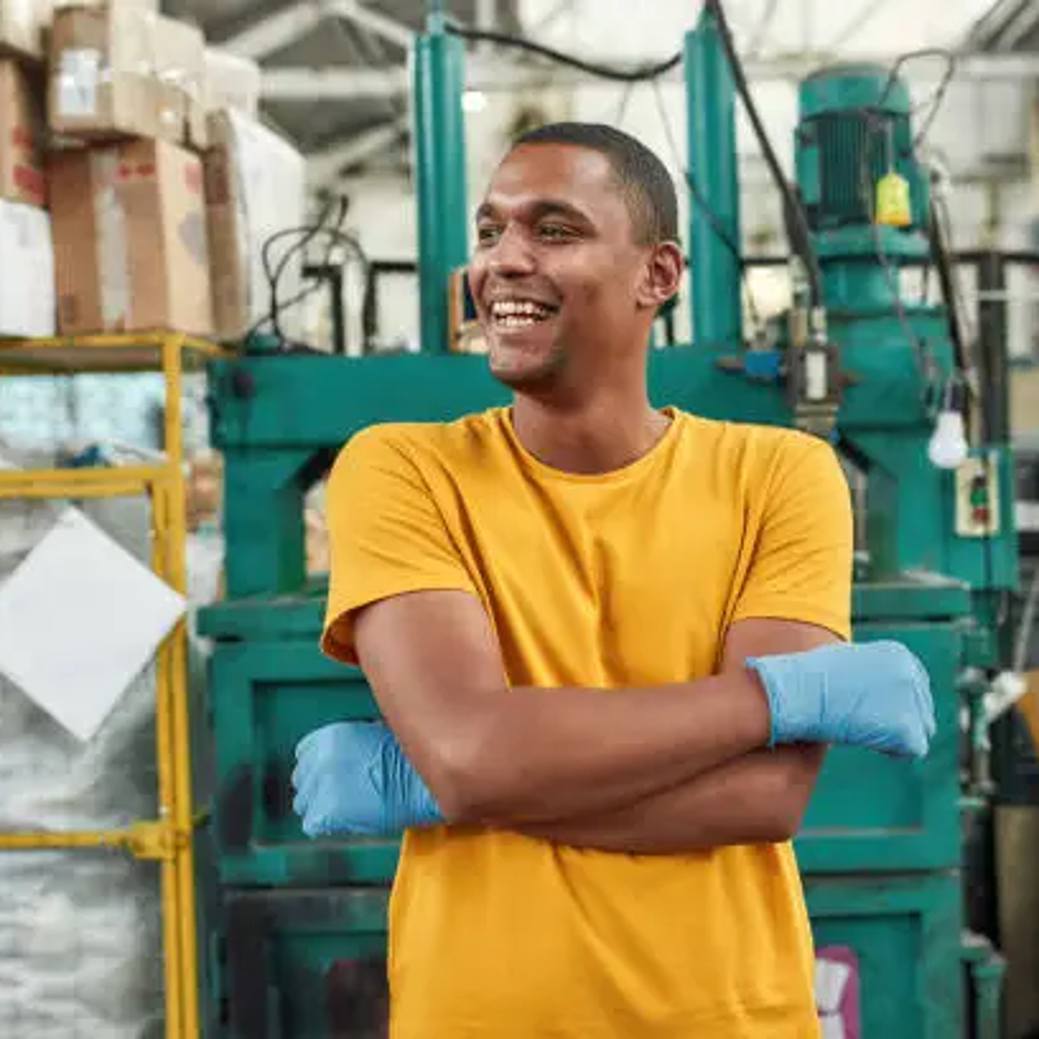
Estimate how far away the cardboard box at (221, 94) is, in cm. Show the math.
Edge pixels: (206, 47), (206, 146)
Actual span ≈ 22.3 cm
Span in pixels = 146 - 47 = 99 px
Focal length ≈ 1240 px
Distance from the camera = focal length * actual span / span in pixels = 1240 * 22.3 / 99 = 279.3 cm
